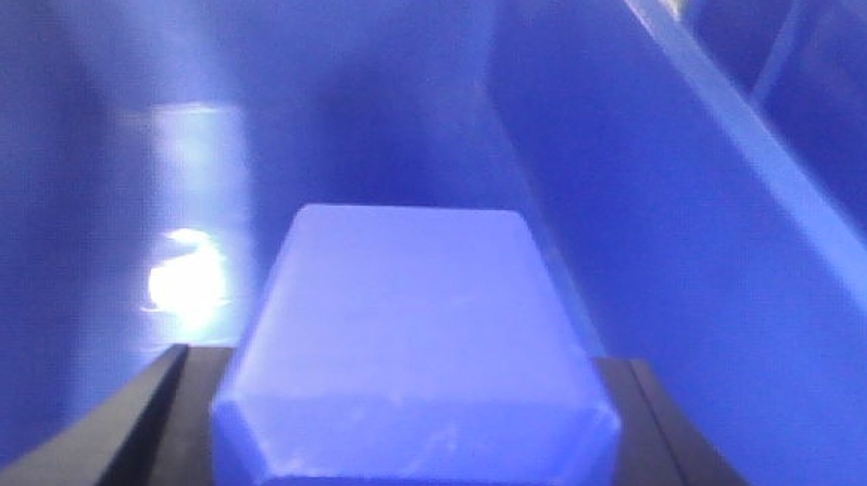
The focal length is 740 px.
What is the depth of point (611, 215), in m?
0.394
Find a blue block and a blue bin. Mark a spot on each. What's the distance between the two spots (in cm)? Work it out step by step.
Blue block: at (418, 422), depth ≈ 7.5 cm
Blue bin: at (149, 87), depth ≈ 51.9 cm
Gap across the image ≈ 21.2 cm
Depth gap = 51.9 − 7.5 = 44.4 cm
Distance = √(gap across the image² + depth gap²) = √(21.2² + 44.4²) = 49.2 cm
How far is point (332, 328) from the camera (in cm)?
8.9
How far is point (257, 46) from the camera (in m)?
0.517
